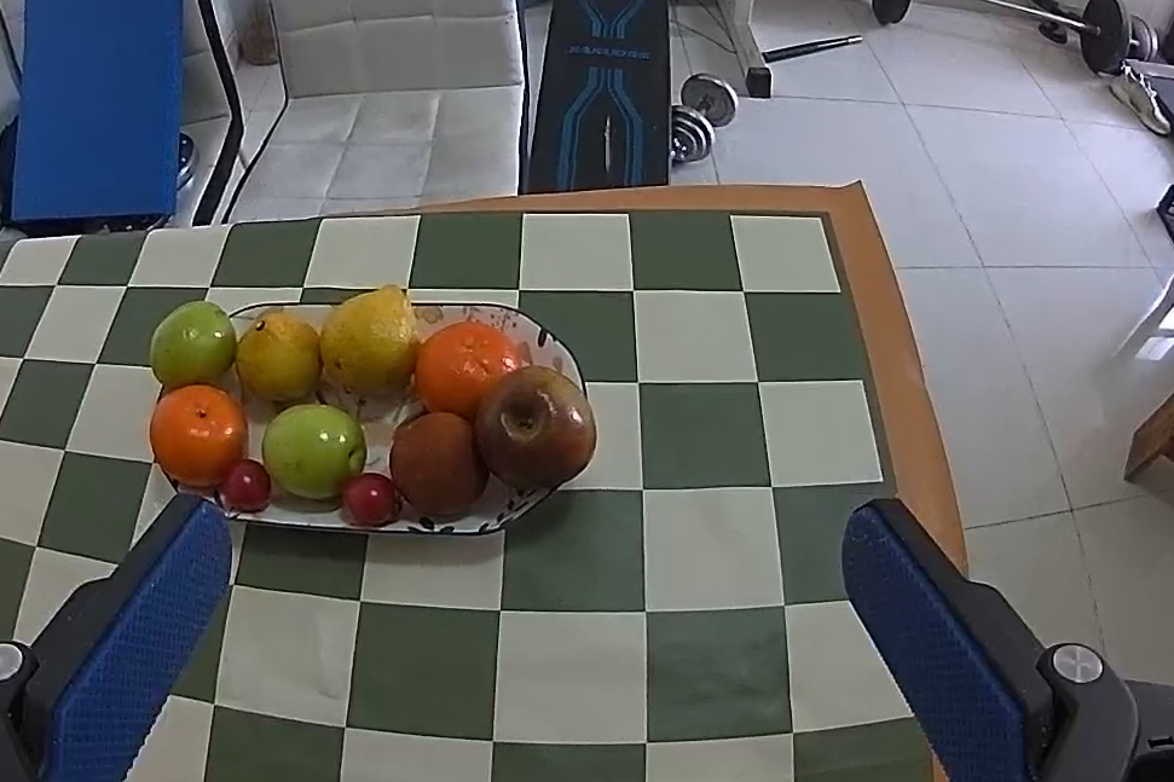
**Question:** Is the width of the dark red apple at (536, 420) too great for fingers that open to 200mm?
**Answer:** No

**Question:** Which way must the dark red apple move to reach the plate at (281, 513), left or right?
**Answer:** Left

